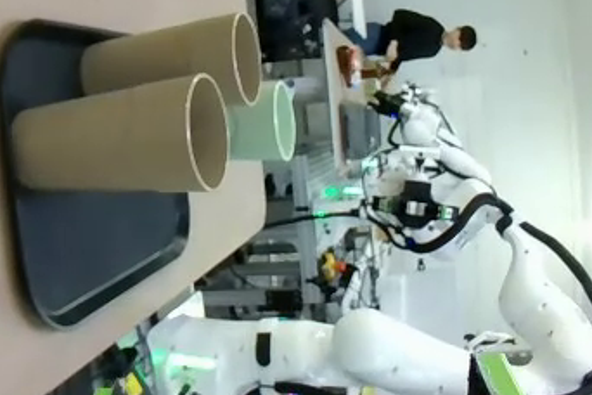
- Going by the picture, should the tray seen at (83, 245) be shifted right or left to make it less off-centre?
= right
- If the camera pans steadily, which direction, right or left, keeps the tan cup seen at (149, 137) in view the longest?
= left
